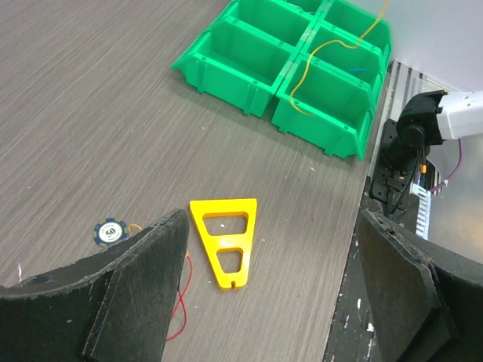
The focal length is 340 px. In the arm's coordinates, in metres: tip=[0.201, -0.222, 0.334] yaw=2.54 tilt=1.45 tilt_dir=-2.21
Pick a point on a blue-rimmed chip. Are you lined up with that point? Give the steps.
Blue-rimmed chip: at (111, 233)
Spot straight below the gripper: (212, 329)
Error right in the picture: about -0.140 m
Error up in the picture: about 0.109 m
Picture right, in the arm's axes = (cos(yaw), sin(yaw)) = (cos(2.54), sin(2.54)) = (-0.824, 0.566)
Picture up, in the arm's axes = (-sin(yaw), cos(yaw)) = (-0.566, -0.824)
Move = error right * picture right + error up * picture up = -0.140 * (-0.824, 0.566) + 0.109 * (-0.566, -0.824) = (0.054, -0.169) m
Target = tip + move = (0.201, -0.222) + (0.054, -0.169) = (0.255, -0.391) m
Length of the move = sqrt(0.054^2 + (-0.169)^2) = 0.177 m
Lined up (within 0.02 m)? 0.177 >= 0.02, so no
